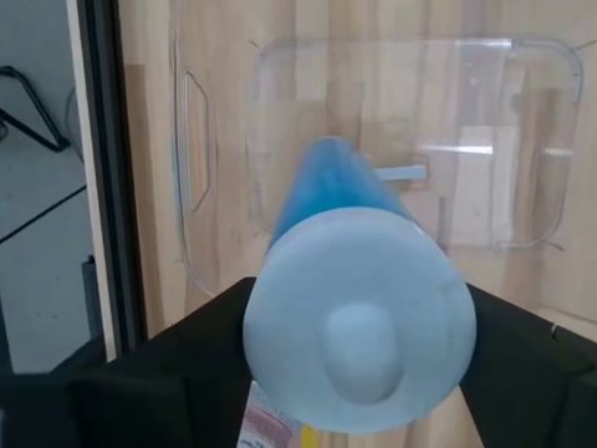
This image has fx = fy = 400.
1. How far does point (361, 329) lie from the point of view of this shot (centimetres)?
7.2
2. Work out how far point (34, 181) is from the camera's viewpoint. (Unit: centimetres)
130.5
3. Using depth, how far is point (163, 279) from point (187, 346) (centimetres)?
29.2
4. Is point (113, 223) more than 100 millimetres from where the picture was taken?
yes
